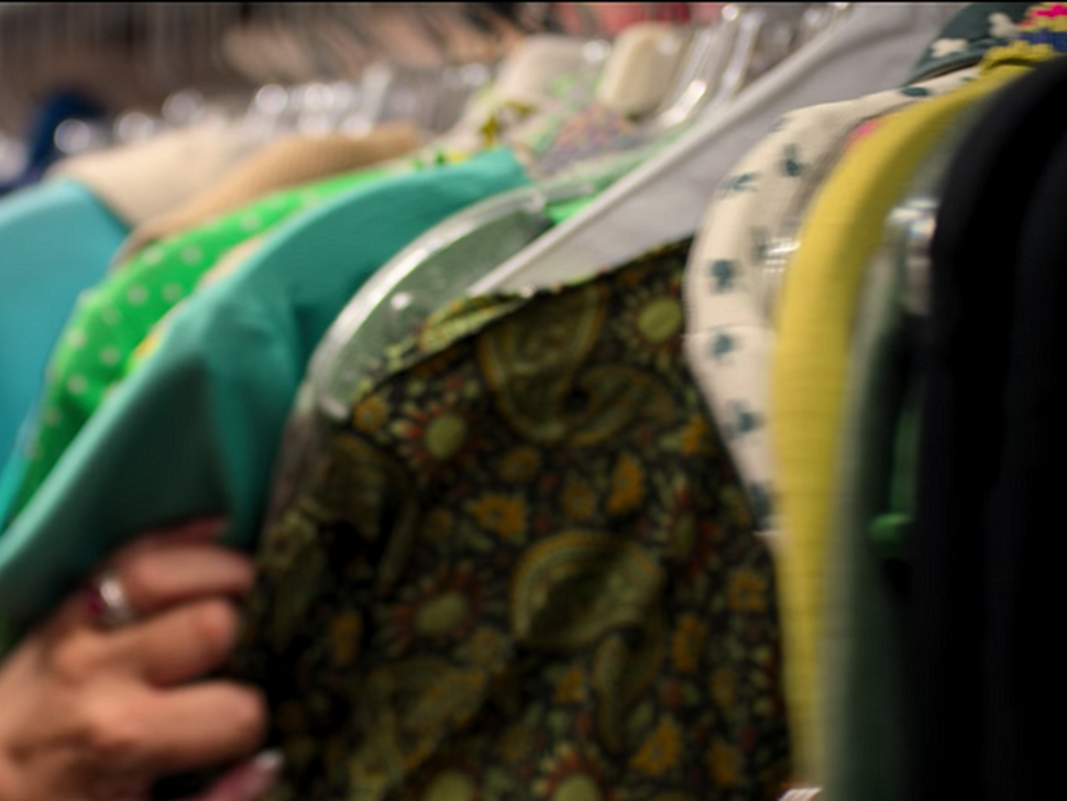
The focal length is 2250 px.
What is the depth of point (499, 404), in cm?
89.0
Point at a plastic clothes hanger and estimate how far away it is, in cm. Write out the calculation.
Position in the image: (457, 235)
Edge pixels: (318, 407), (615, 52)
Size in the image = √((615 − 318)² + (407 − 52)²) = 463 px
Physical size ≈ 18.5 cm
Distance = focal length × physical size ÷ size in the image = 2250 × 18.5 ÷ 463 = 89.9 cm
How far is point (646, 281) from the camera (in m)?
0.89
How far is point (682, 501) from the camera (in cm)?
89.1
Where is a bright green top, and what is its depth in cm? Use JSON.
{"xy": [219, 393], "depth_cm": 89.9}
